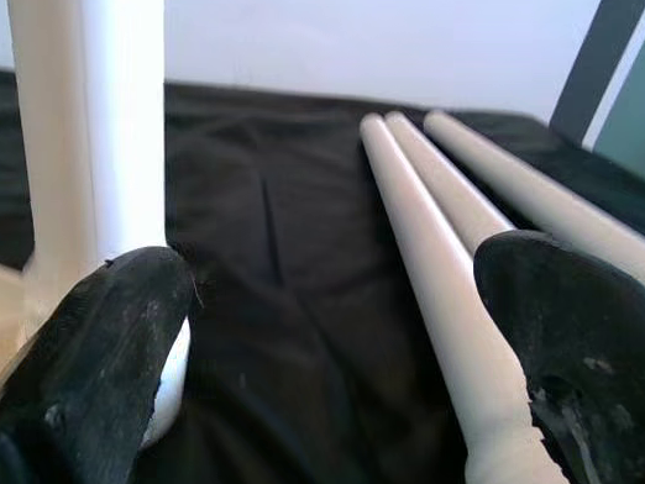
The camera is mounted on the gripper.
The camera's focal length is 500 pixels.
From where the picture was taken, the spot at (636, 315) is about 7 cm away.
Of the spot at (344, 379) and the spot at (531, 298), the camera is closer to the spot at (531, 298).
Looking through the camera, the spot at (35, 348) is about 6 cm away.
The range from the camera to the spot at (132, 401) is 7 cm.
The range from the camera to the spot at (151, 390) is 8 cm.
From where the picture was taken, the spot at (546, 319) is about 8 cm away.
